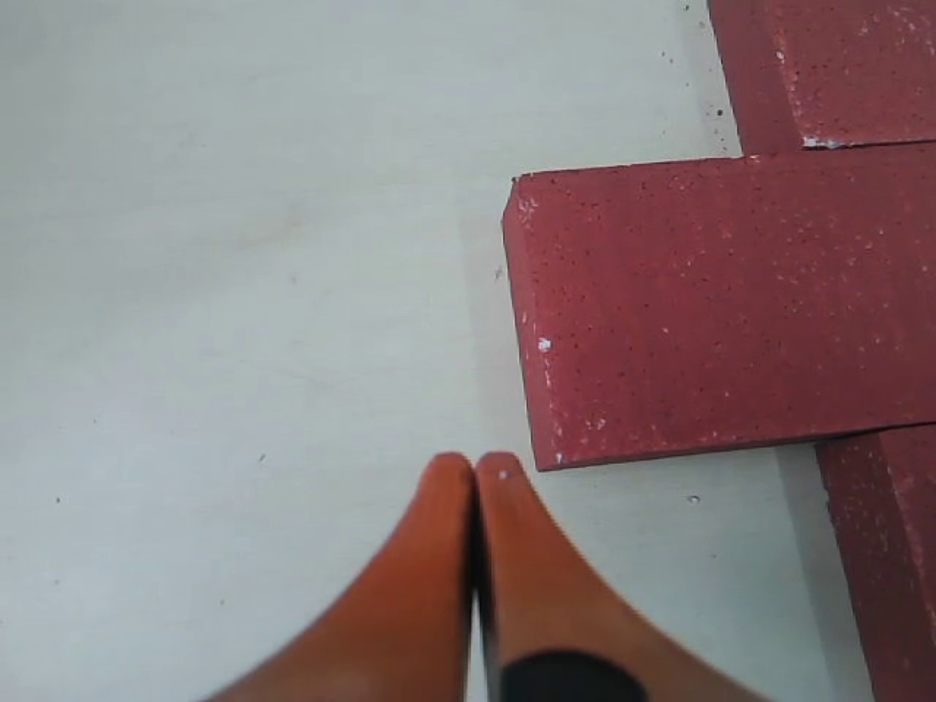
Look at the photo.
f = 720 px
1. my fingertips and the red bricks at (717, 293), less than 400 mm apart?
1) Yes 2) No
1
